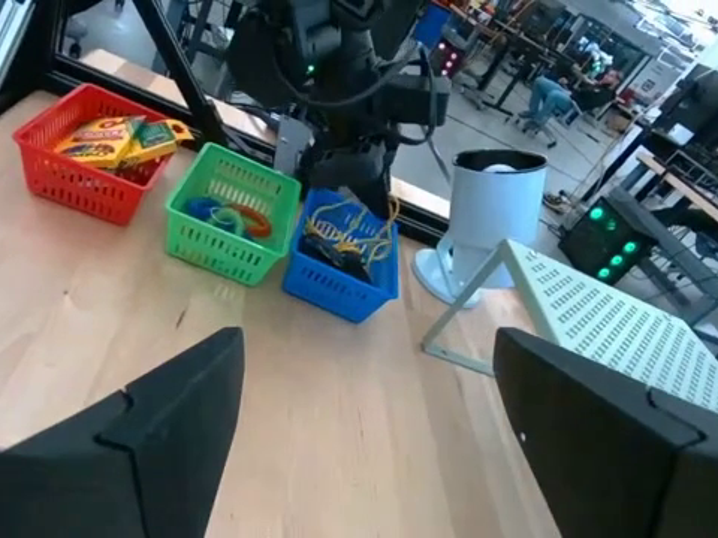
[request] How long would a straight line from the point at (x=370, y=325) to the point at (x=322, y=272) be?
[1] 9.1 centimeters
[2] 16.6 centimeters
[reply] 1
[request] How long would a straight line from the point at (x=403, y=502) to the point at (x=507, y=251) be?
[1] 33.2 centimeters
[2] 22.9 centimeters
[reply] 2
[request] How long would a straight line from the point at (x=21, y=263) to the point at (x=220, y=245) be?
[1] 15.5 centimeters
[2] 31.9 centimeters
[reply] 1
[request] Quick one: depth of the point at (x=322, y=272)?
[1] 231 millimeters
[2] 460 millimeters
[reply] 2
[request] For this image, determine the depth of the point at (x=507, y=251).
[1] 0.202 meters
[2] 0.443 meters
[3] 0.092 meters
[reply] 2
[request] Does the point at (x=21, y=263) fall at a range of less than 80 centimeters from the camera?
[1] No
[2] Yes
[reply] 2
